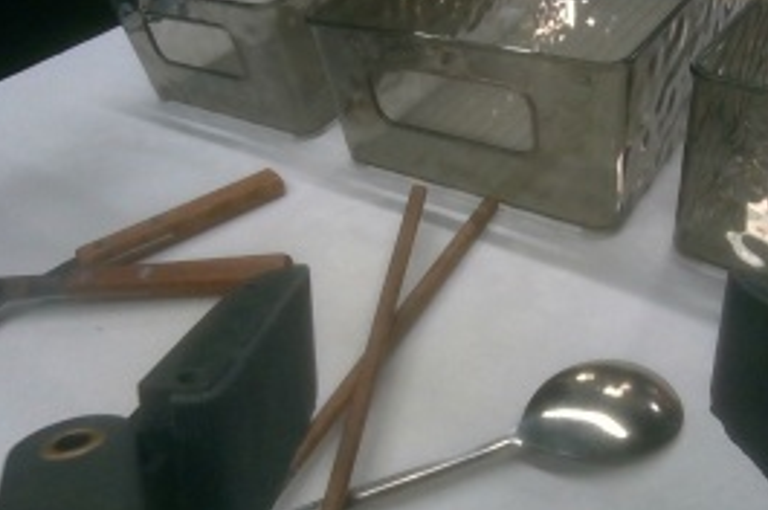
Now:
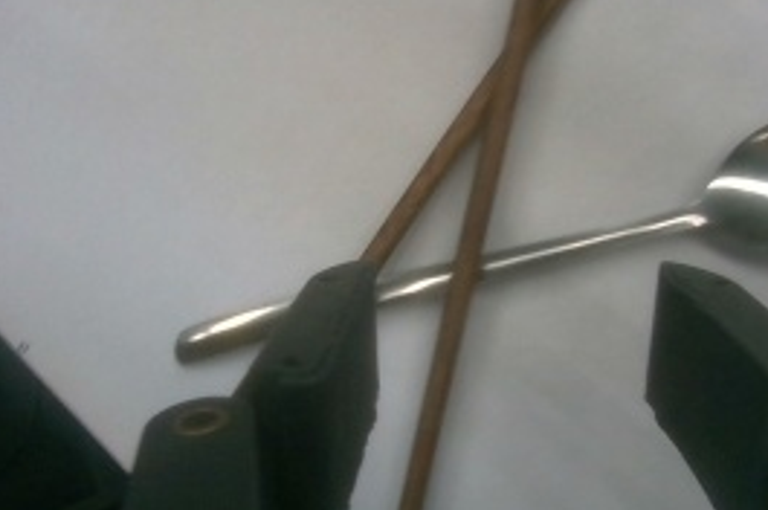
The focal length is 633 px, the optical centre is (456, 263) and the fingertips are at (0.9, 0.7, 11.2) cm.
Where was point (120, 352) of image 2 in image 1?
out of view
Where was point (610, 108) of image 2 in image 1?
[449, 375]
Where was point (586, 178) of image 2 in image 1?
[433, 424]
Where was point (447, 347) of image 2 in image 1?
out of view
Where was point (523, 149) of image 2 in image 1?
[384, 410]
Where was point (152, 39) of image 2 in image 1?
[119, 368]
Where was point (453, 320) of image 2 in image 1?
out of view
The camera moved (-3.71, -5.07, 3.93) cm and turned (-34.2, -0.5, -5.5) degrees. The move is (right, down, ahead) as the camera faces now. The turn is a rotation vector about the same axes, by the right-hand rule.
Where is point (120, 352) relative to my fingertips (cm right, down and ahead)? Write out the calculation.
In image 1: out of view, so can't triangulate
Estimated depth ~ 16.1 cm
Right of the camera = (x - centre x) * depth / focal length = (120 - 456) * 16.1 / 633 = -8.5 cm
Down from the camera = (y - centre y) * depth / focal length = (352 - 263) * 16.1 / 633 = 2.3 cm
From the fingertips = (right, down, depth) - fingertips = (-8.5, 2.3, 16.1) - (0.9, 0.7, 11.2) = (-9.4, 1.6, 4.9) cm
Between the fingers? no
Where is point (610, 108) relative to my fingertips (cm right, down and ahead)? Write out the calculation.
In image 1: (449, 375)
Lens distortion: small
Without the rotation = (449, 375) rotated by (34.2, 0.5, 5.5) degrees = (462, -21)
Shift in x = 462 - 610 = -148 px
Pixels from centre = 462 - 456 = 6 px
Depth = (focal length * move right - pixels from centre * move ahead) / shift = (633 * (-3.71) - 6 * 3.93) / (-148) = (-2348.43 - 23.58) / (-148) = -2372.01 / (-148) = 16.0 cm
Right of the camera = (x - centre x) * depth / focal length = (610 - 456) * 16.0 / 633 = 3.9 cm
Down from the camera = (y - centre y) * depth / focal length = (108 - 263) * 16.0 / 633 = -3.9 cm
From the fingertips = (right, down, depth) - fingertips = (3.9, -3.9, 16.0) - (0.9, 0.7, 11.2) = (3.0, -4.6, 4.8) cm
Between the fingers? no
